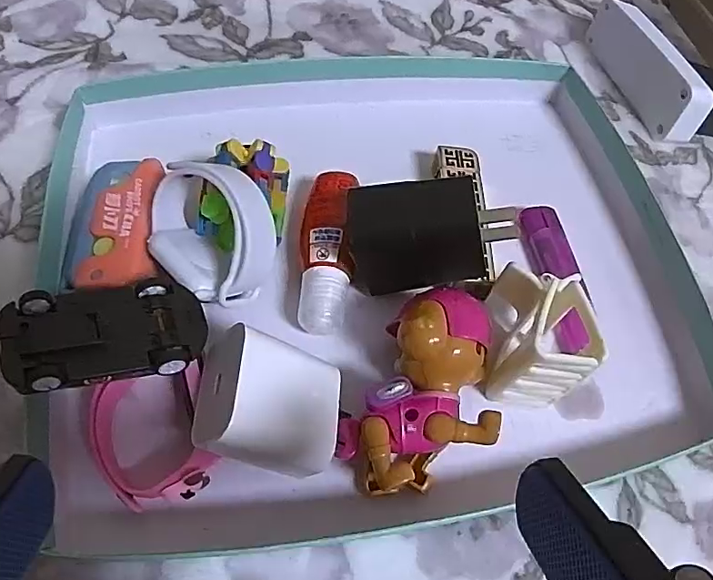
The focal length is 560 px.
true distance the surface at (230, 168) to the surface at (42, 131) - 14.7 cm.
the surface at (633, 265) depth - 27.1 cm.
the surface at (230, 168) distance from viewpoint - 21.3 cm.
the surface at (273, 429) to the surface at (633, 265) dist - 20.8 cm.
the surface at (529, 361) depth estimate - 18.7 cm.
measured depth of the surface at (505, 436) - 21.7 cm.
